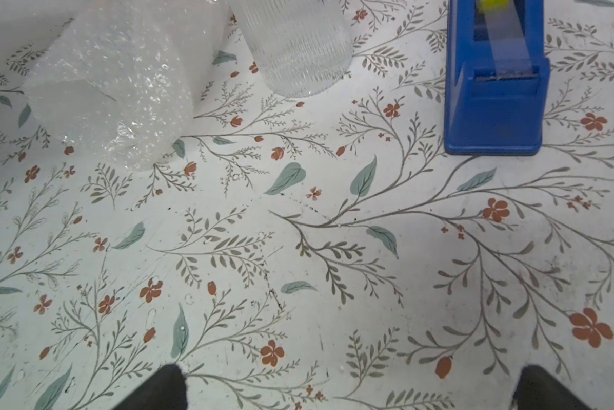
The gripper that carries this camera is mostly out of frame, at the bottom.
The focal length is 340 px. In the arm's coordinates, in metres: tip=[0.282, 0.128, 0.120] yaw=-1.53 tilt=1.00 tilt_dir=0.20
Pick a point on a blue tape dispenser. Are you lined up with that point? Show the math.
Blue tape dispenser: at (498, 67)
Going straight down, the gripper lands at: (402, 394)
Error right in the image ~ 0.069 m
Error up in the image ~ 0.144 m
Image right, in the arm's axes = (cos(yaw), sin(yaw)) = (cos(-1.53), sin(-1.53)) = (0.041, -0.999)
Image up, in the arm's axes = (-sin(yaw), cos(yaw)) = (0.999, 0.041)
Move = error right * image right + error up * image up = 0.069 * (0.041, -0.999) + 0.144 * (0.999, 0.041) = (0.147, -0.063) m
New position = tip + move = (0.282, 0.128) + (0.147, -0.063) = (0.429, 0.065) m
Distance to move = sqrt(0.147**2 + (-0.063)**2) = 0.160 m
Lined up (within 0.02 m)? 0.160 >= 0.02, so no
